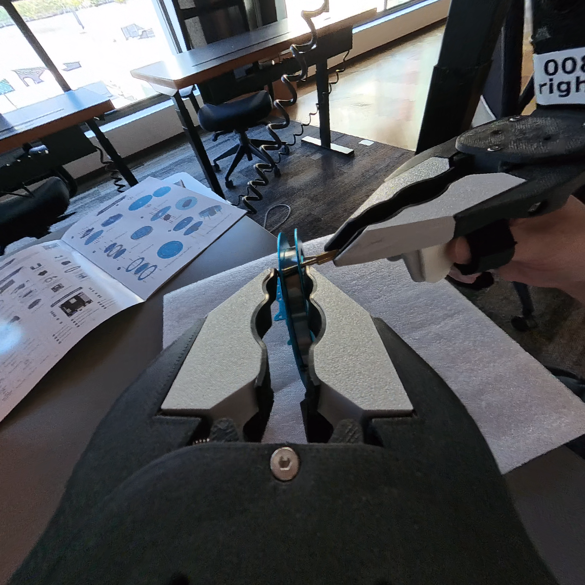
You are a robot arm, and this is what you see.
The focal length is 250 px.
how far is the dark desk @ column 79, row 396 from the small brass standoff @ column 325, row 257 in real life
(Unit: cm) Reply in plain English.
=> The segment joining the small brass standoff @ column 325, row 257 and the dark desk @ column 79, row 396 has a length of 28.9 centimetres.
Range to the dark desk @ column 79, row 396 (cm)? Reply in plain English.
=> The distance from the camera to the dark desk @ column 79, row 396 is 25.2 centimetres.
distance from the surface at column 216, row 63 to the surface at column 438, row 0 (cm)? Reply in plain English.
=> Going straight from the surface at column 216, row 63 to the surface at column 438, row 0 covers 523.3 centimetres.
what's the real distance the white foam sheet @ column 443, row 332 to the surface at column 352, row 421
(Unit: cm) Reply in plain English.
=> Measured point to point, the white foam sheet @ column 443, row 332 and the surface at column 352, row 421 are 20.6 centimetres apart.
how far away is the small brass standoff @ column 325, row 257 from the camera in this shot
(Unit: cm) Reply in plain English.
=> Seen from the camera, the small brass standoff @ column 325, row 257 lies at a depth of 15.3 centimetres.
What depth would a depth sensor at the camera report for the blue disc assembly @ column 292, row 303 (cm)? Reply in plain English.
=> Looking through the camera, the blue disc assembly @ column 292, row 303 is about 13.7 centimetres away.
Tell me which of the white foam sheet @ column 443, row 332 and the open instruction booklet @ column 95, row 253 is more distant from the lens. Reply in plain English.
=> Of the white foam sheet @ column 443, row 332 and the open instruction booklet @ column 95, row 253, the one sitting further away is the open instruction booklet.
